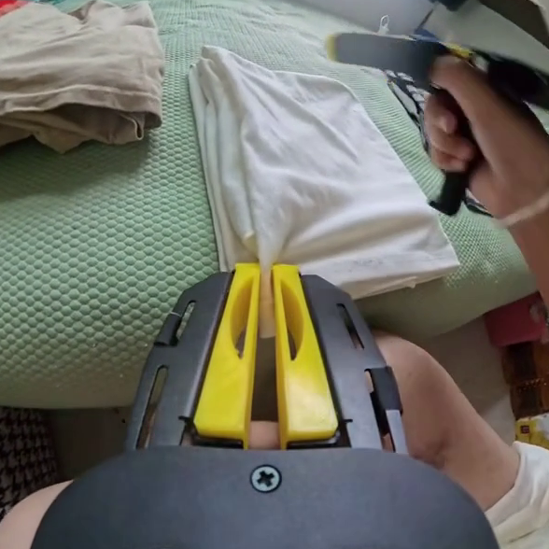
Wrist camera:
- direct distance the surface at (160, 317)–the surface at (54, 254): 103 millimeters
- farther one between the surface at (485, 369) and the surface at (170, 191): the surface at (485, 369)
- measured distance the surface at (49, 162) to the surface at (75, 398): 224 millimeters
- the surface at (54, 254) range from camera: 165 millimeters
